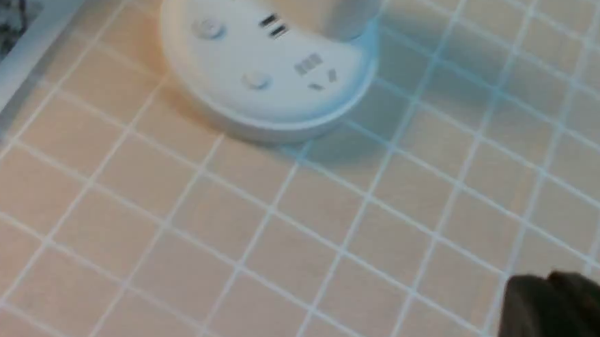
Estimate depth: the spot at pixel (362, 4).
13.5 inches

Give the depth of the spot at pixel (173, 67) relative to the camera.
14.0 inches

Find the depth of the spot at pixel (265, 13).
14.7 inches

the depth at the spot at pixel (203, 176)?
14.4 inches

how far between the spot at pixel (82, 232) and the spot at pixel (51, 322)
1.9 inches

What's the range from the camera to the spot at pixel (82, 232)?
13.4 inches

